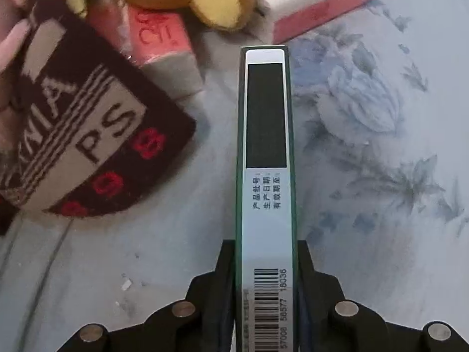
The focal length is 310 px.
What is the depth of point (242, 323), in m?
0.09
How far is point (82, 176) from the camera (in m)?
0.15
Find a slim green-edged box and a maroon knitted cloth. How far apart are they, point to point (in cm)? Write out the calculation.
Slim green-edged box: at (267, 228), depth: about 10.1 cm
Maroon knitted cloth: at (82, 129), depth: about 13.7 cm
Gap across the image: about 10.3 cm
Depth gap = 13.7 - 10.1 = 3.6 cm
Total distance = sqrt(gap across the image^2 + depth gap^2) = sqrt(10.3^2 + 3.6^2) = 10.9 cm
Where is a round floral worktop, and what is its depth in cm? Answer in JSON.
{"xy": [445, 154], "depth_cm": 19.7}
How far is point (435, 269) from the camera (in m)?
0.17
